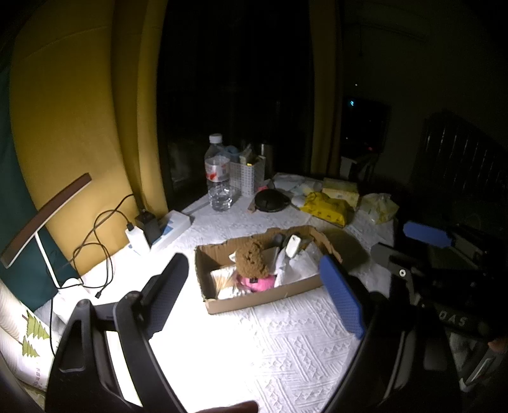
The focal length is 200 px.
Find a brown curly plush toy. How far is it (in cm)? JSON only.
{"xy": [251, 266], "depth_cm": 32.9}
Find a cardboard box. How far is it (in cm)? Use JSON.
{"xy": [210, 257], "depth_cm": 38.4}
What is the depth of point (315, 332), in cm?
27.6
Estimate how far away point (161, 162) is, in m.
0.485
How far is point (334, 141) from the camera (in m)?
0.968
